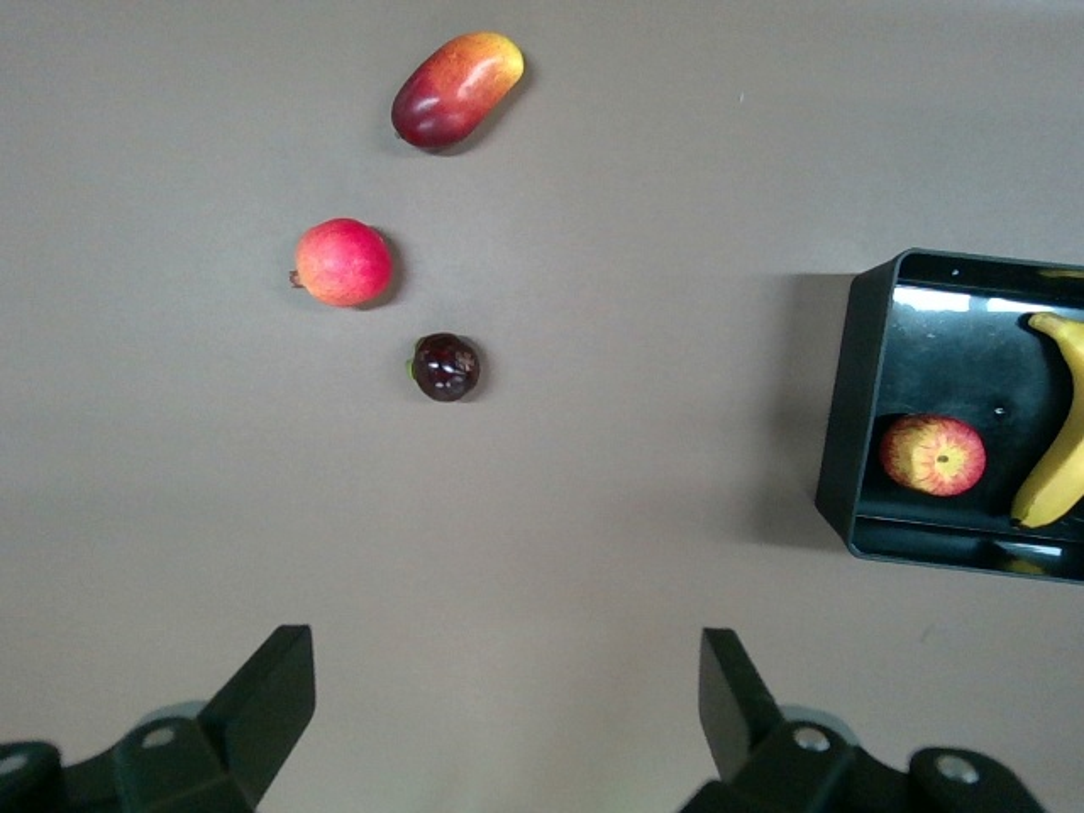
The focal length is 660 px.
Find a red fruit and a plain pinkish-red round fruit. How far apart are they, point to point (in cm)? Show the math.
Red fruit: at (461, 83), depth ≈ 53.1 cm
Plain pinkish-red round fruit: at (344, 258), depth ≈ 54.2 cm
Offset in the image plane ≈ 17.1 cm
Depth offset = 54.2 - 53.1 = 1.1 cm
Total distance = sqrt(offset in the image plane^2 + depth offset^2) = sqrt(17.1^2 + 1.1^2) = 17.1 cm
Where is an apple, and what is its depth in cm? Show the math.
Position in the image: (932, 453)
Opposite edges: (926, 492), (939, 415)
Size in pixels = sqrt((939 - 926)^2 + (492 - 415)^2) = 78 px
Actual size ≈ 6.5 cm
Distance from the camera = focal length * actual size / size in pixels = 660 * 6.5 / 78 = 55.0 cm
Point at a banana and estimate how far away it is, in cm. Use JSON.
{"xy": [1052, 490], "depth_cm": 56.5}
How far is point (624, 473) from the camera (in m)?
0.62
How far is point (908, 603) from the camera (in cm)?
62.3
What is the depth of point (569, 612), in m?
0.64
